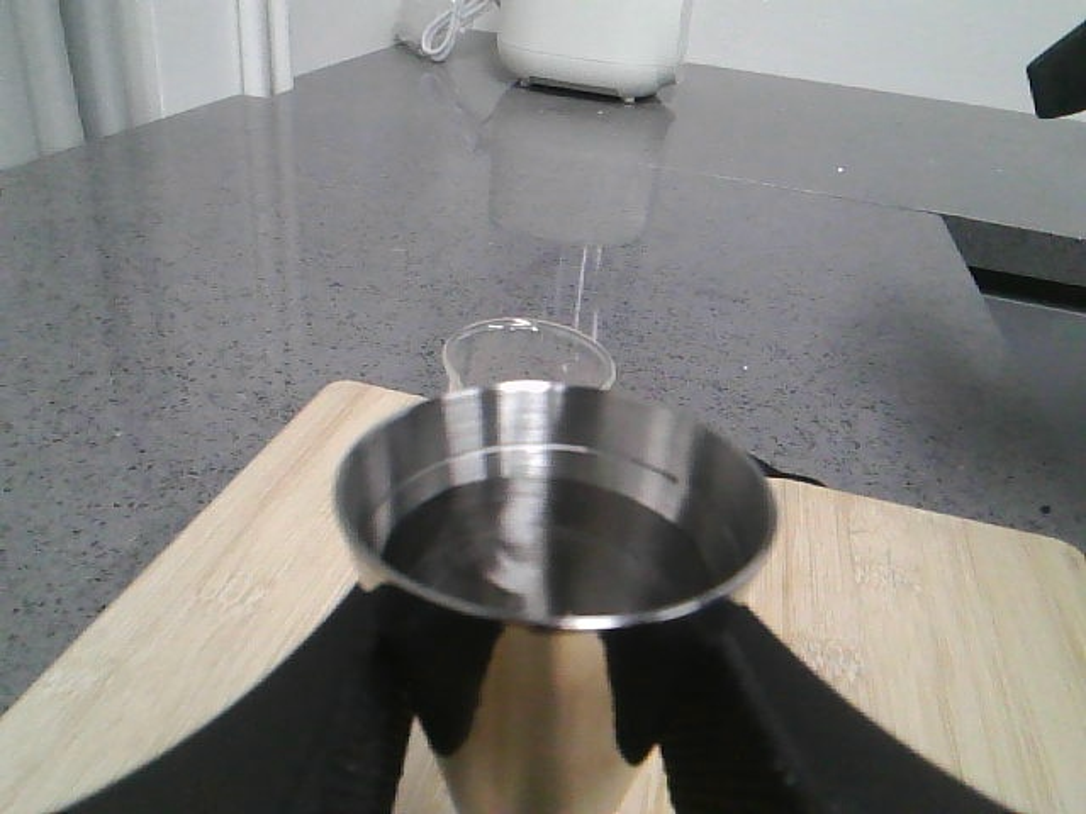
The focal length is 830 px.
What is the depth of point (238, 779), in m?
0.064
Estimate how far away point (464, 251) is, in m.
0.515
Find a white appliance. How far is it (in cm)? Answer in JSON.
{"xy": [620, 50], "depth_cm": 89.8}
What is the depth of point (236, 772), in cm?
6.5
